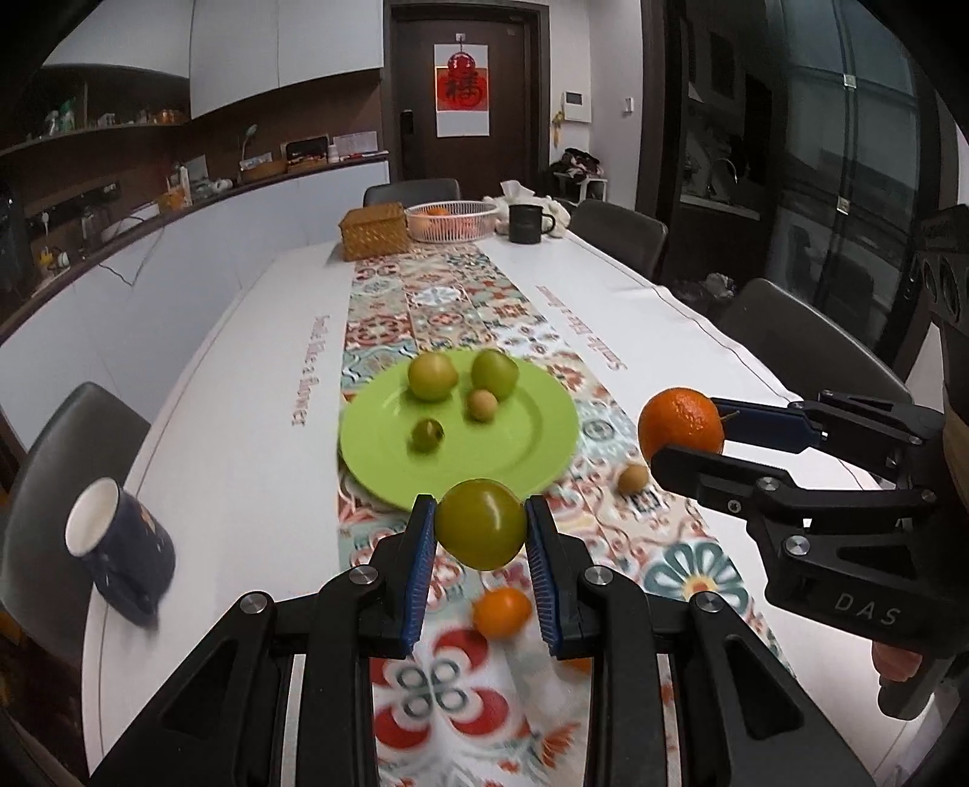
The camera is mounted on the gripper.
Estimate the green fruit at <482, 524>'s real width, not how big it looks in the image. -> The green fruit at <482, 524> has a width of 3 cm.
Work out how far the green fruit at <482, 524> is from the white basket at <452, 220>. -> Going straight from the green fruit at <482, 524> to the white basket at <452, 220> covers 88 cm.
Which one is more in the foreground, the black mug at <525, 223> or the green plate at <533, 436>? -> In the depth comparison of the black mug at <525, 223> and the green plate at <533, 436>, the closer one is the green plate.
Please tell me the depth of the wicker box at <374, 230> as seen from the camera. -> The wicker box at <374, 230> appears at a camera distance of 77 cm.
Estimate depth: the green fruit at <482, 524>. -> The green fruit at <482, 524> sits 11 cm from the camera.
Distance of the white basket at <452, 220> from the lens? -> The distance from the camera to the white basket at <452, 220> comes out to 82 cm.
